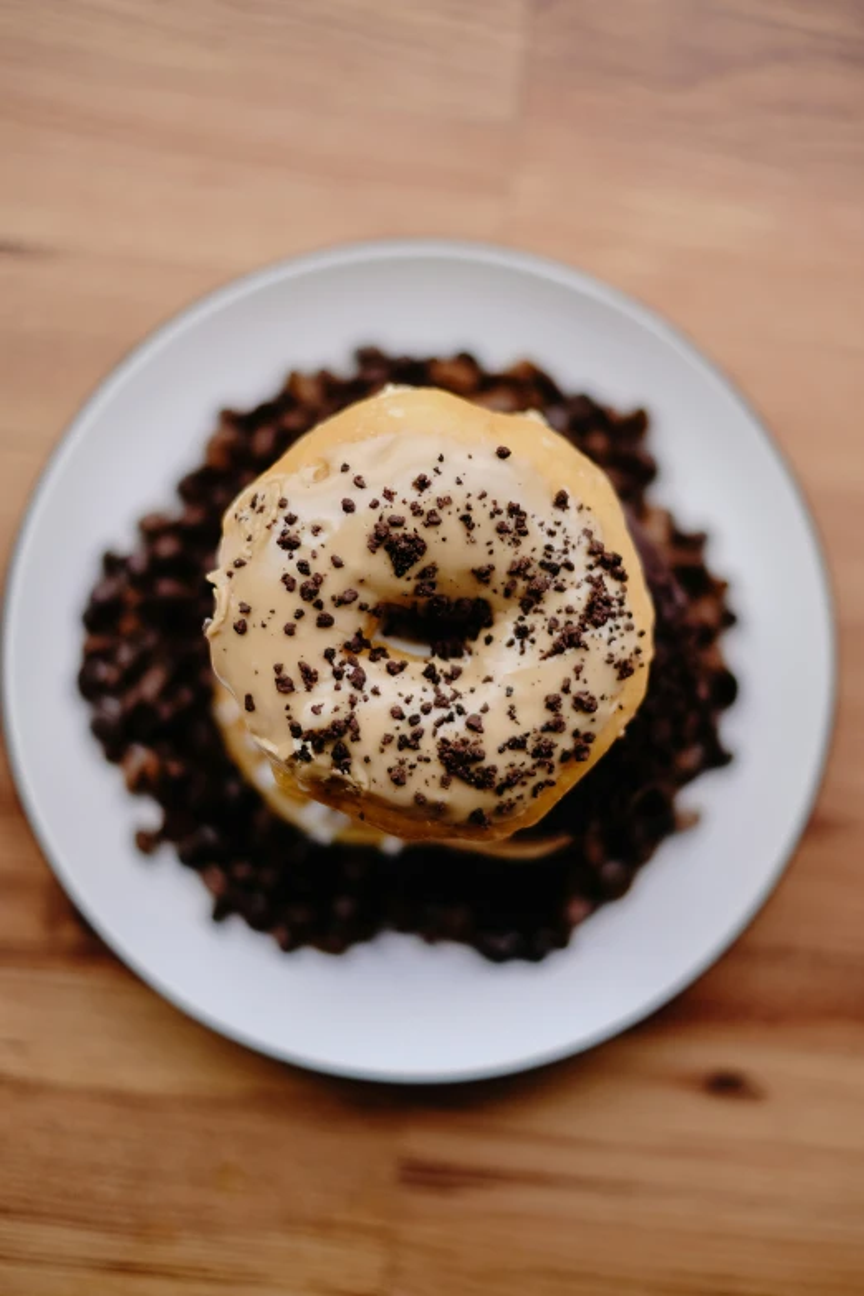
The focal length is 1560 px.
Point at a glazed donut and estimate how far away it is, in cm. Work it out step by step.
Location: (462, 585)
Opposite edges: (330, 419), (538, 816)
Size in pixels = sqrt((538 - 330)^2 + (816 - 419)^2) = 448 px
Actual size ≈ 8.8 cm
Depth = focal length * actual size / size in pixels = 1560 * 8.8 / 448 = 30.6 cm
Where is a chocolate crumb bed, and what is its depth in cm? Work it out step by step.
Location: (421, 879)
Opposite edges: (78, 681), (714, 725)
Size in pixels = sqrt((714 - 78)^2 + (725 - 681)^2) = 638 px
Actual size ≈ 14.9 cm
Depth = focal length * actual size / size in pixels = 1560 * 14.9 / 638 = 36.4 cm
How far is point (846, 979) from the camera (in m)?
0.382
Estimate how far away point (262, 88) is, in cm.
38.8
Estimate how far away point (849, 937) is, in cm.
38.1
